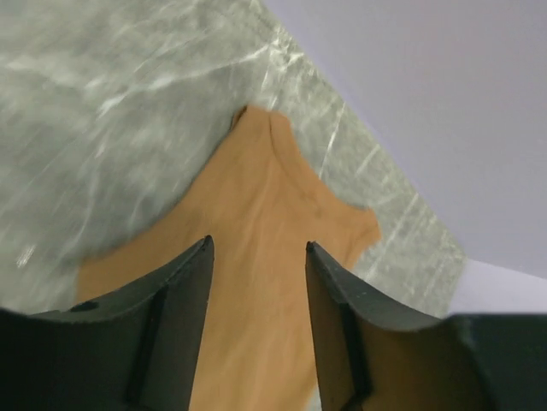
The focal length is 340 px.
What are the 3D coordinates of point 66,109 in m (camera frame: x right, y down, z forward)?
(-0.136, -0.065, 0.219)

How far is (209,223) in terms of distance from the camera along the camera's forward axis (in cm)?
30.6

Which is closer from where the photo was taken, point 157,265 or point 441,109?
point 157,265

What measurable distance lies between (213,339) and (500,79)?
345 mm

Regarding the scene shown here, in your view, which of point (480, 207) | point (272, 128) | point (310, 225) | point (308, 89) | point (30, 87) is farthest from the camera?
point (480, 207)

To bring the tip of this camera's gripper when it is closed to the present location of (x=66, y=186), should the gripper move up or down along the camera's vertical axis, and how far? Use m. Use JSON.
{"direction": "up", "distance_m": 0.032}

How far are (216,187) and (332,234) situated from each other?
0.595 feet

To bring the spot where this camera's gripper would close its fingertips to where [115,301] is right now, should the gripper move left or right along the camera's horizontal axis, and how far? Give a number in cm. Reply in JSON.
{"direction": "left", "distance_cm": 3.1}

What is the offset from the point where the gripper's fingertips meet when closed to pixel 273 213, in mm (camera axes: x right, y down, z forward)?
(7, -11, 202)

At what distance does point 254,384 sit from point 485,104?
0.38 meters

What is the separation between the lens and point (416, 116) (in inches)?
14.23

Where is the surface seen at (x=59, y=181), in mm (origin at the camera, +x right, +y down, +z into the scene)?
(-144, -17, 224)

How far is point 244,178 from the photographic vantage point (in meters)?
0.32

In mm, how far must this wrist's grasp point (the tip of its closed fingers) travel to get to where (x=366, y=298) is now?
71

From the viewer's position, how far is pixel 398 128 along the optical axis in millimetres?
397

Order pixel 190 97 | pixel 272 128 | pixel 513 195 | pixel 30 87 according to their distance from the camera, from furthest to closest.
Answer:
pixel 513 195, pixel 272 128, pixel 190 97, pixel 30 87

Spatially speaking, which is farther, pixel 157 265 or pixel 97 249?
pixel 157 265

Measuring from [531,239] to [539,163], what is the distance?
0.25 meters

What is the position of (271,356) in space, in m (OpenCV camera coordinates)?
(-0.001, 0.176, 0.394)

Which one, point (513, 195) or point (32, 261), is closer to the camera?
point (32, 261)

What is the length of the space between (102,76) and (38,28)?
4.1 cm

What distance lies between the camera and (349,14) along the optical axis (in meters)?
0.28

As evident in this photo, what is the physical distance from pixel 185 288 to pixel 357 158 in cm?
36.1

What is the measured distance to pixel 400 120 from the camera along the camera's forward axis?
38.2 centimetres

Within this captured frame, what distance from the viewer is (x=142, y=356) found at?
72 mm

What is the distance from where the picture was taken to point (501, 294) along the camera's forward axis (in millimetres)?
715

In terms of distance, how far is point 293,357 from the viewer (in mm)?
421
